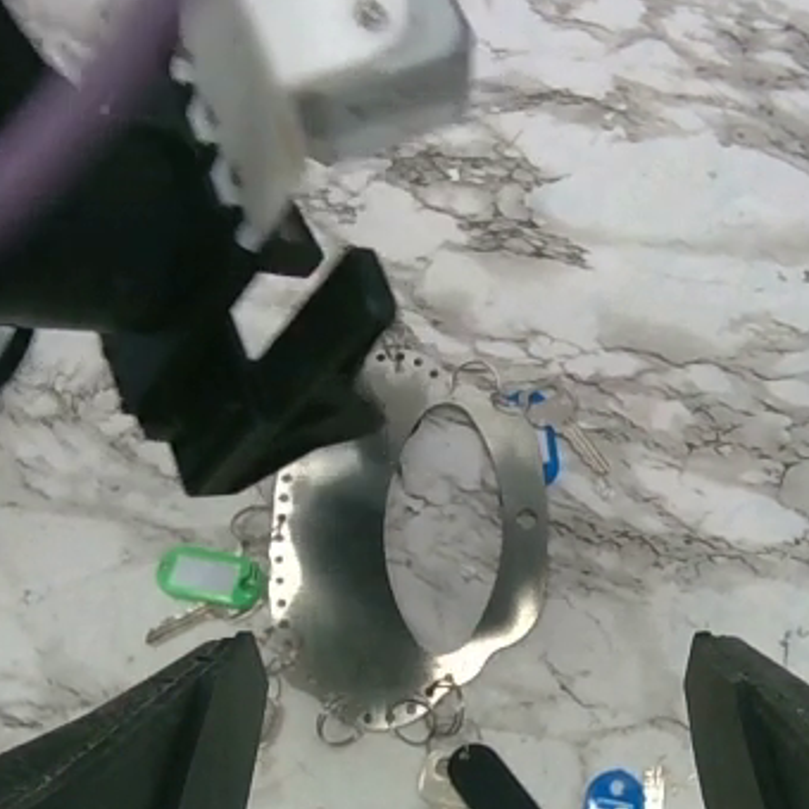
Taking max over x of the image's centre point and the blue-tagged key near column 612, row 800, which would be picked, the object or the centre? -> The object.
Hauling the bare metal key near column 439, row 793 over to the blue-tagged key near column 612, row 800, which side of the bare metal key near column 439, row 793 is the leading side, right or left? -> Right.
